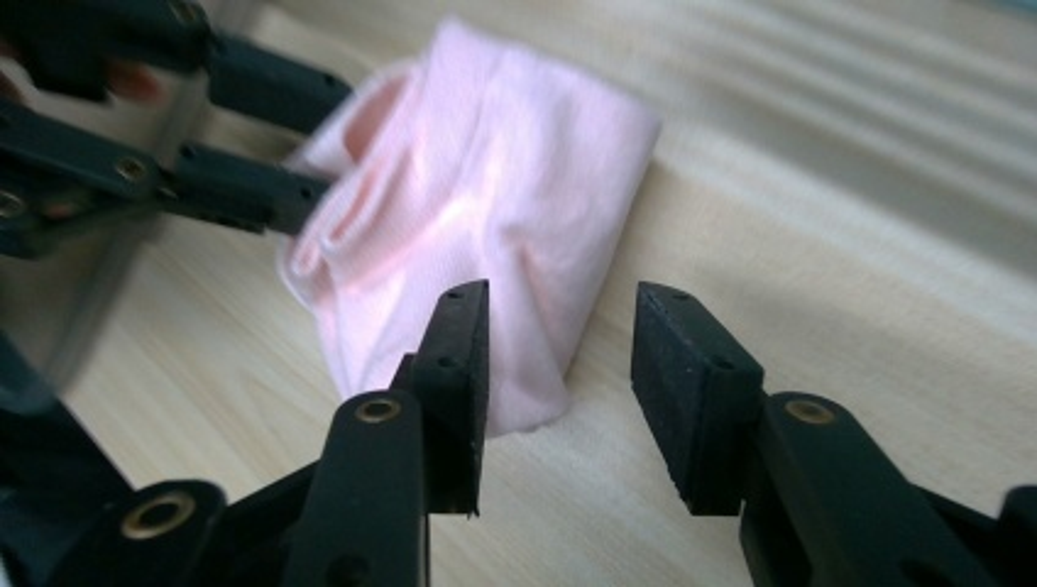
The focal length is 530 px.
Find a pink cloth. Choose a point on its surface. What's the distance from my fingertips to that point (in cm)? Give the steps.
Where the fingertips would meet: at (559, 323), depth ≈ 11.2 cm
Pink cloth: at (485, 150), depth ≈ 10.7 cm
Ahead = object depth - fingertip depth = 10.7 - 11.2 = -0.5 cm
Right of the fingertips ≈ -1.5 cm
Down from the fingertips ≈ -3.5 cm
Straight-line distance = √(ahead² + right² + down²) = √((-0.5)² + (-1.5)² + (-3.5)²) = 3.8 cm
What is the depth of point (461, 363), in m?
0.072
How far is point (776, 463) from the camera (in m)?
0.063
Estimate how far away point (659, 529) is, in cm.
12.7
